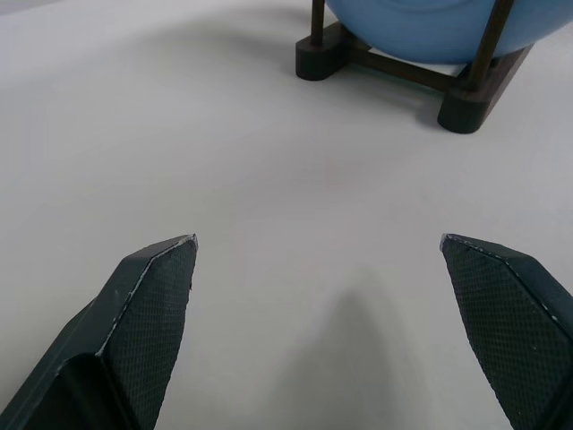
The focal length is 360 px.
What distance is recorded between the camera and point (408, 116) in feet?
0.73

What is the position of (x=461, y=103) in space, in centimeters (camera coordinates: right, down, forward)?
(9.8, -6.3, 19.5)

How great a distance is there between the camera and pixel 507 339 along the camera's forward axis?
7.2 centimetres

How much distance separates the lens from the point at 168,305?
0.262ft

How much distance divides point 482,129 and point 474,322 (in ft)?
0.55

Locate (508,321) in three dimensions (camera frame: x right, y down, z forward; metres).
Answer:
(0.046, 0.022, 0.072)

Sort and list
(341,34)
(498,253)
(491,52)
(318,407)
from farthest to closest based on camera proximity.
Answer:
(341,34), (491,52), (318,407), (498,253)

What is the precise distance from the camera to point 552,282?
6.8 centimetres

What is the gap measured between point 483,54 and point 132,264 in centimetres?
19.8

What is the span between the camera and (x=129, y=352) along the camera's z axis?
0.06 m

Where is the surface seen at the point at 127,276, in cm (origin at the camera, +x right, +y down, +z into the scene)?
(-3.1, 1.2, 6.9)

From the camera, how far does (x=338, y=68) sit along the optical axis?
0.26 metres

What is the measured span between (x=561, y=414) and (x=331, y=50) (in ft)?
0.77

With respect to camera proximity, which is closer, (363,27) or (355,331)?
(355,331)

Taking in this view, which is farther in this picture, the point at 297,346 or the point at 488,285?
the point at 297,346

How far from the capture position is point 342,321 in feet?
0.41

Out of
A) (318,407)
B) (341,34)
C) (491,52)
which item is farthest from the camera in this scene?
(341,34)

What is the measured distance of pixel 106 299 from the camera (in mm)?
64

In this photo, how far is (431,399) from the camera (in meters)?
0.10

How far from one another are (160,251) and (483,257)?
2.94 inches

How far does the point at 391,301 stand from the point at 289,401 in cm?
5.1

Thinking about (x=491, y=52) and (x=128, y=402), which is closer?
(x=128, y=402)

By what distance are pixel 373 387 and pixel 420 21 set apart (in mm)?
188
